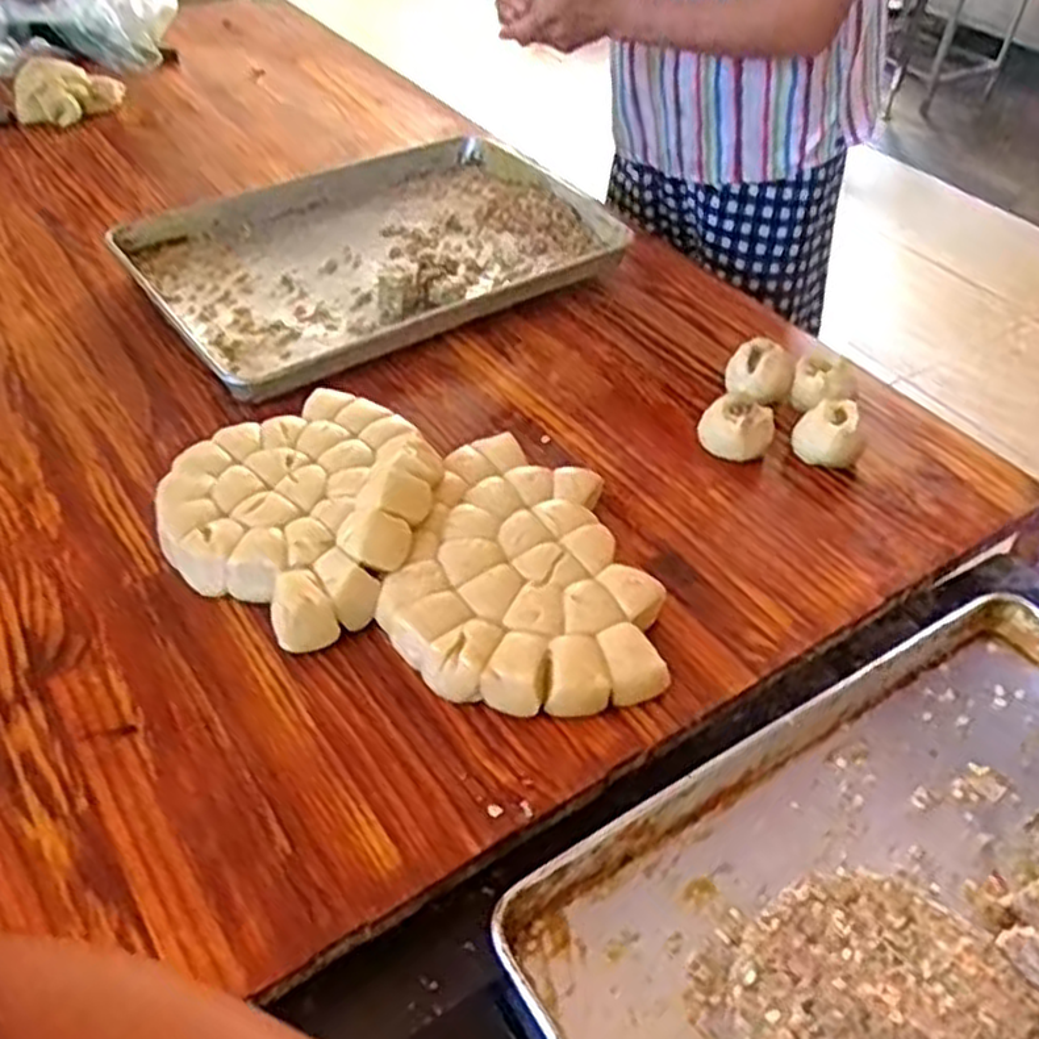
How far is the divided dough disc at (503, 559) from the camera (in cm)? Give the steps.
Opposite edges: (379, 591), (666, 591)
Actual size ≈ 26.1 cm
Size in pixels = 666 − 379 = 287 px
Focal length ≈ 940 px
Distance = focal length × actual size / size in pixels = 940 × 26.1 / 287 = 85.5 cm
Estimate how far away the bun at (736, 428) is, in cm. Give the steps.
Opposite edges: (696, 428), (775, 428)
Actual size ≈ 8.6 cm
Size in pixels = 775 − 696 = 79 px
Distance = focal length × actual size / size in pixels = 940 × 8.6 / 79 = 102.3 cm
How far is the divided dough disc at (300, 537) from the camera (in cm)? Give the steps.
Opposite edges: (351, 393), (216, 599)
Actual size ≈ 23.5 cm
Size in pixels = √((351 − 216)² + (599 − 393)²) = 246 px
Distance = focal length × actual size / size in pixels = 940 × 23.5 / 246 = 89.8 cm
